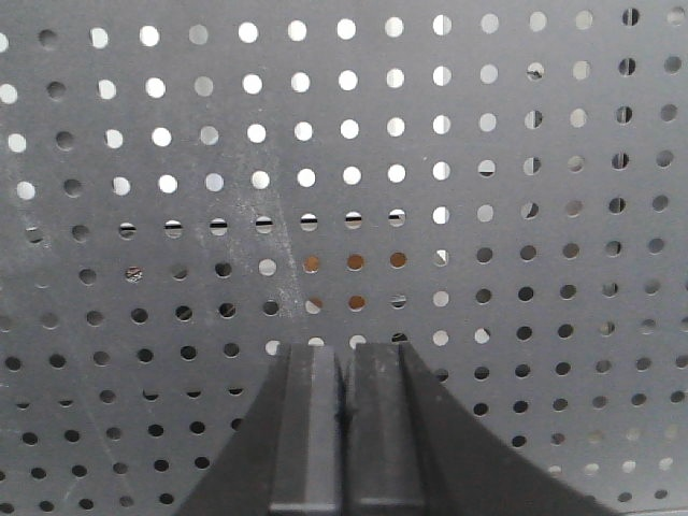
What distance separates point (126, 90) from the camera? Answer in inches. 6.9 inches
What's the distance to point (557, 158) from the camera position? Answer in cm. 18.5 centimeters
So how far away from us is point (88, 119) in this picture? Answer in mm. 177 millimeters
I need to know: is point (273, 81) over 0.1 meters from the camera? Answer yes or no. yes
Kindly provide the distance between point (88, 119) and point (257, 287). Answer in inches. 3.1 inches
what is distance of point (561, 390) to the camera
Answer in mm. 207 millimeters
